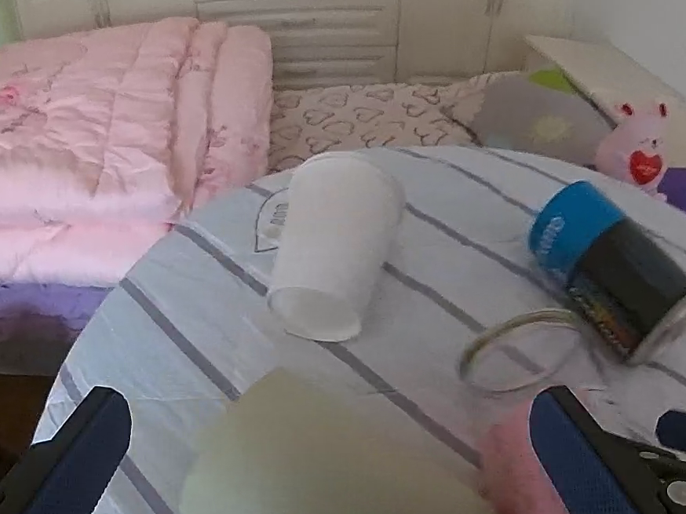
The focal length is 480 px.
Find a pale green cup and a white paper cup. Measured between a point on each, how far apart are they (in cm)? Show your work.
Pale green cup: pixel (337, 512), depth ≈ 14.0 cm
White paper cup: pixel (333, 246), depth ≈ 25.2 cm
Gap across the image ≈ 8.7 cm
Depth gap = 25.2 - 14.0 = 11.2 cm
Total distance = √(gap across the image² + depth gap²) = √(8.7² + 11.2²) = 14.2 cm
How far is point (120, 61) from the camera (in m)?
1.06
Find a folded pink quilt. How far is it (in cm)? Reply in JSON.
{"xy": [54, 175], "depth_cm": 68.9}
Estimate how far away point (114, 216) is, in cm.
71.0
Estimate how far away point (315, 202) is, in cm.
26.6
